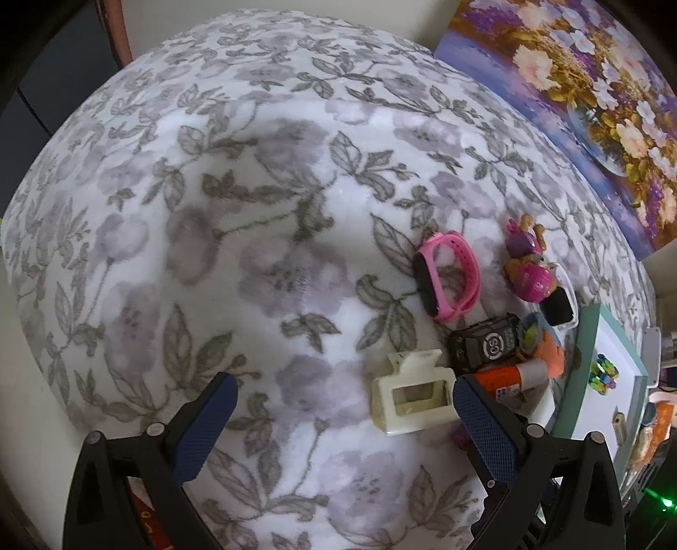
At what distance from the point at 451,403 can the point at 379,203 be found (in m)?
0.148

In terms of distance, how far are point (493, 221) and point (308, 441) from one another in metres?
0.234

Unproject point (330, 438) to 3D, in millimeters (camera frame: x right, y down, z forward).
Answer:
(-8, 89, 148)

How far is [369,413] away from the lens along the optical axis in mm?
155

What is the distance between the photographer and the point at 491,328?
0.515 ft

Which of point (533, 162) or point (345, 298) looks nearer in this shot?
point (345, 298)

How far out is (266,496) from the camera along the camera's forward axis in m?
0.132

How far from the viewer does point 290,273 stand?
0.166 m

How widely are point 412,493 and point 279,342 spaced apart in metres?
0.147

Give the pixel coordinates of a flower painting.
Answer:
(592, 85)

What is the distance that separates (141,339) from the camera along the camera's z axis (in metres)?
0.141

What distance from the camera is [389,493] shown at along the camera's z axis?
14.4 cm

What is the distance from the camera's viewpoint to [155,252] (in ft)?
0.504

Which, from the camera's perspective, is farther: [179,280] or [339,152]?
[339,152]

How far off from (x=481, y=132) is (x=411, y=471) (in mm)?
349

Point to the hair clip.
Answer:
(409, 389)

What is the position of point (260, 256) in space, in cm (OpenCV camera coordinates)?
(-5.5, -2.8, 16.5)

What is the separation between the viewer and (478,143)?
8.45 inches

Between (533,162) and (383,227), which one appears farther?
(533,162)
